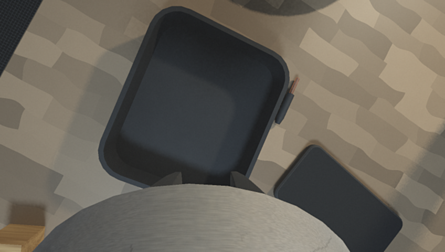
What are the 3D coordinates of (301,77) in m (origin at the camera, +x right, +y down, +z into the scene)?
(0.082, -0.049, 0.231)

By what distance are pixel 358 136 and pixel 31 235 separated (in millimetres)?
326

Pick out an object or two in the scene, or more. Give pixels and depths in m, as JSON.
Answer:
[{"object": "plug", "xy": [286, 102], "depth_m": 0.222}, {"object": "tray", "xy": [193, 103], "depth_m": 0.214}, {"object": "cube", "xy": [20, 237], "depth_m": 0.185}, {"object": "phone", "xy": [338, 201], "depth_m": 0.237}]

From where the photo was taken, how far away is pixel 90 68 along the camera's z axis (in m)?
0.20

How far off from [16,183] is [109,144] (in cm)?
9.7

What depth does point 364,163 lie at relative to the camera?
0.25 meters

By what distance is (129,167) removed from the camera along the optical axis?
206 mm

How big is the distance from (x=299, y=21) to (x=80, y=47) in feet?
0.69

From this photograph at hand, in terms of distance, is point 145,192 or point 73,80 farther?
point 73,80

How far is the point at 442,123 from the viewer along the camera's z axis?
0.26 metres

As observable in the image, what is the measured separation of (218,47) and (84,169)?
0.557 feet

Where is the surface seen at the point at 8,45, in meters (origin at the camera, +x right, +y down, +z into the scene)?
(-0.719, -0.270, 0.752)

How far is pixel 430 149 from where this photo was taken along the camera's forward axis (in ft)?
0.85

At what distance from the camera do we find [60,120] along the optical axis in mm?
202

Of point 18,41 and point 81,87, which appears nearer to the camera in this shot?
point 81,87

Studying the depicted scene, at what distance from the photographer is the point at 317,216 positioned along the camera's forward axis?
0.771ft

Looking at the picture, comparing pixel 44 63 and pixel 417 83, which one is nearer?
pixel 44 63

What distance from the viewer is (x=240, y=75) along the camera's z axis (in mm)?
219
